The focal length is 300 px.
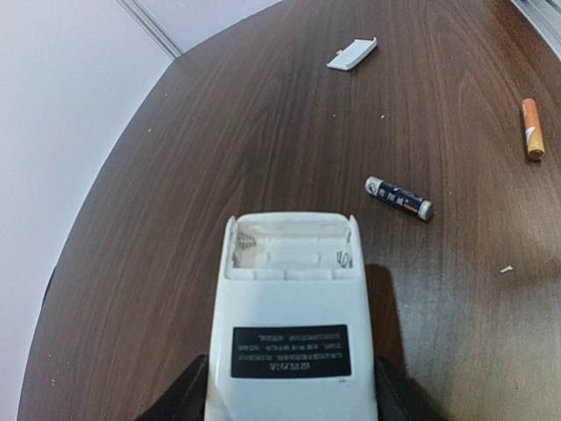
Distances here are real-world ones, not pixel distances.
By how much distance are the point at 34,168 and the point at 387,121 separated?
1.934 feet

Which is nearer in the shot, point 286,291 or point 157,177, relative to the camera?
point 286,291

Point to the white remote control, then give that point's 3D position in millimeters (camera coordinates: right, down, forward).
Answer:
(294, 325), at (2, 35, 91)

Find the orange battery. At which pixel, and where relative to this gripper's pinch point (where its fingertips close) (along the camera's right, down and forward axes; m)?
[531,130], offset (0.141, -0.104, 0.033)

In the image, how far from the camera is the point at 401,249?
0.483 ft

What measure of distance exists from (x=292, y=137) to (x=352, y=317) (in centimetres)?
17.7

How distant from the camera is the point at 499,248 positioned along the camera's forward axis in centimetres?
11.9

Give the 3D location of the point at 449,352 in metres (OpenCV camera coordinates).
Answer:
(0.073, 0.060, 0.110)

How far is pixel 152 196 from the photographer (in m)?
0.316

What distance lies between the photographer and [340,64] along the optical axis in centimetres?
25.6

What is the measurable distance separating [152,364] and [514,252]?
24.8 centimetres

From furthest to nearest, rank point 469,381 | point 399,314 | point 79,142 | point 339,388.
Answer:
point 79,142, point 399,314, point 469,381, point 339,388

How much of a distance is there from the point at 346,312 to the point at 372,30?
0.305 m

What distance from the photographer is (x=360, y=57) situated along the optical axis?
0.243m

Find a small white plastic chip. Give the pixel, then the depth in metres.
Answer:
(351, 55), 0.255 metres

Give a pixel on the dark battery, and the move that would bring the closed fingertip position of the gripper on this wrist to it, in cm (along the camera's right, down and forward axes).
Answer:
(399, 197), offset (6.0, -6.4, 6.0)

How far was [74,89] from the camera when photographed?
0.471 m

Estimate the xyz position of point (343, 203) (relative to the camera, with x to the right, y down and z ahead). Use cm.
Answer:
(3.4, -0.9, 18.1)

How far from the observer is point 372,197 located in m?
0.172

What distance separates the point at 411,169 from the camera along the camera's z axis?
167mm

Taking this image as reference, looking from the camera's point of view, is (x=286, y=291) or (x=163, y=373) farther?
(x=163, y=373)
